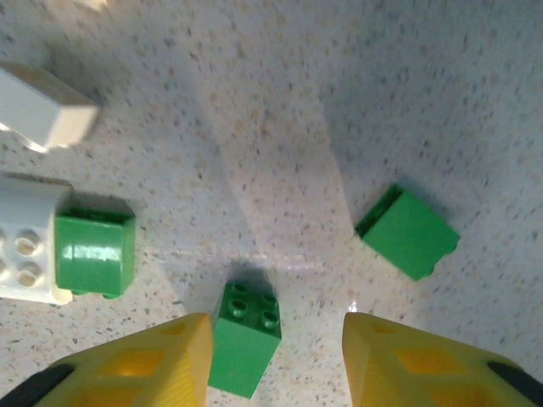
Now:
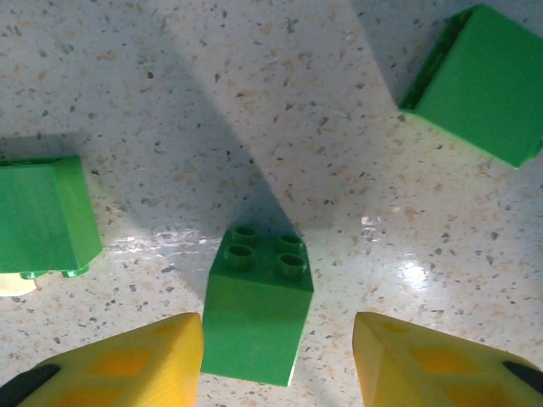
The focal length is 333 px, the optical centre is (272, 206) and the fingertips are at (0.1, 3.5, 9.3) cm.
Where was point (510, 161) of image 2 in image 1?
[412, 277]
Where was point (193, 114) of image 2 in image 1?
[222, 205]
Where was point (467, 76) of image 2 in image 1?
[395, 226]
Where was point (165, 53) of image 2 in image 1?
[214, 166]
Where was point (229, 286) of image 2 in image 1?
[228, 327]
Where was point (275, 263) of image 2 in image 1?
[259, 316]
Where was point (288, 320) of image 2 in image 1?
[262, 354]
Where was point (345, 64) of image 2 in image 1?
[326, 197]
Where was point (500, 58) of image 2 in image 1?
[414, 220]
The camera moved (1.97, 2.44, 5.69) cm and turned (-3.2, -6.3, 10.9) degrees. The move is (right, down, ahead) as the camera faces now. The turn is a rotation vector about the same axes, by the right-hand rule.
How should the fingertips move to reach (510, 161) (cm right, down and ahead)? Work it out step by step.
Same point in image 1: (412, 277)
Lens distortion: small
Without the rotation = (412, 277) rotated by (3.2, 6.3, -10.9) degrees = (466, 229)
Shift in y = 229 - 161 = 68 px
Pixels from centre = 229 - 206 = 23 px
Depth = (focal length * move down - pixels from centre * move ahead) / shift = (333 * 2.44 - 23 * 5.69) / 68 = (812.52 - 130.87) / 68 = 681.65 / 68 = 10.0 cm
Right of the camera = (x - centre x) * depth / focal length = (510 - 272) * 10.0 / 333 = 7.1 cm
Down from the camera = (y - centre y) * depth / focal length = (161 - 206) * 10.0 / 333 = -1.4 cm
Offset = (right, down, depth) - fingertips = (7.1, -1.4, 10.0) - (0.1, 3.5, 9.3) = (7.0, -4.9, 0.7) cm
If I closed now, would that point be between the fingertips? no
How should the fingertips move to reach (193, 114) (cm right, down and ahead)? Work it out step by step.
Same point in image 1: (222, 205)
Lens distortion: small
Without the rotation = (222, 205) rotated by (3.2, 6.3, -10.9) degrees = (258, 193)
Shift in y = 193 - 114 = 79 px
Pixels from centre = 193 - 206 = -13 px
Depth = (focal length * move down - pixels from centre * move ahead) / shift = (333 * 2.44 - (-13) * 5.69) / 79 = (812.52 - (-73.97)) / 79 = 886.49 / 79 = 11.2 cm
Right of the camera = (x - centre x) * depth / focal length = (193 - 272) * 11.2 / 333 = -2.7 cm
Down from the camera = (y - centre y) * depth / focal length = (114 - 206) * 11.2 / 333 = -3.1 cm
Offset = (right, down, depth) - fingertips = (-2.7, -3.1, 11.2) - (0.1, 3.5, 9.3) = (-2.8, -6.6, 1.9) cm
If I closed now, would that point be between the fingertips? no
